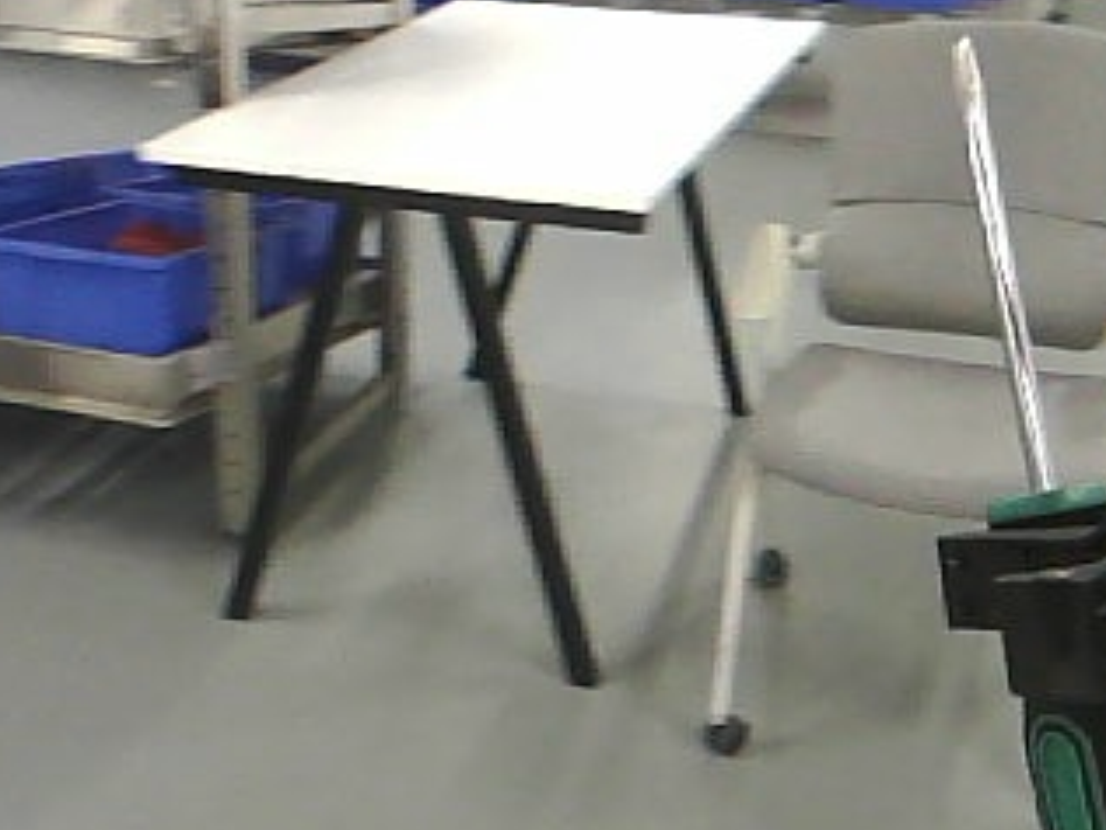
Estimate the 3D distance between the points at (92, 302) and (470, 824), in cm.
102.2
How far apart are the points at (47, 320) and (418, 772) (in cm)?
95.8
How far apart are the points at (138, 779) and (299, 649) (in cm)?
34.8
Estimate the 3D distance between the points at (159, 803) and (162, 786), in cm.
2.6
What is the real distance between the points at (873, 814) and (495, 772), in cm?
47.4
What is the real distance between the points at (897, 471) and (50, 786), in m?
1.123
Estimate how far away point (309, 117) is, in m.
2.351
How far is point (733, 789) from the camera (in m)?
2.256
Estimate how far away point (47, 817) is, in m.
2.199
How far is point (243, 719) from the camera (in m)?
2.311
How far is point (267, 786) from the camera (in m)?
2.196
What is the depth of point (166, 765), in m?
2.263
